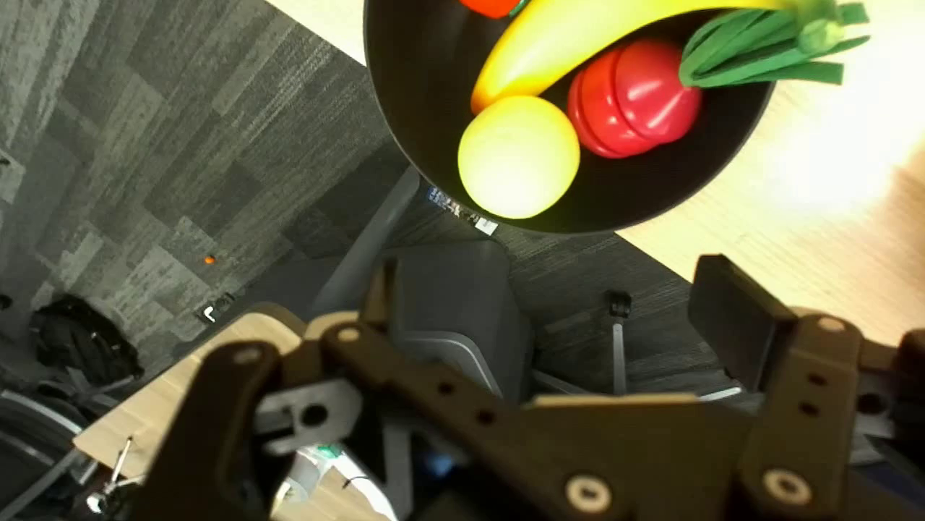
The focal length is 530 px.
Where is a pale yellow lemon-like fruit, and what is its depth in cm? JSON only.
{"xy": [518, 157], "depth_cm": 26.0}
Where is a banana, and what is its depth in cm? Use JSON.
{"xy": [571, 40], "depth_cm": 24.4}
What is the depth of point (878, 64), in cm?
24.1
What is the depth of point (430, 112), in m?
0.29
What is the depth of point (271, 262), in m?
1.62
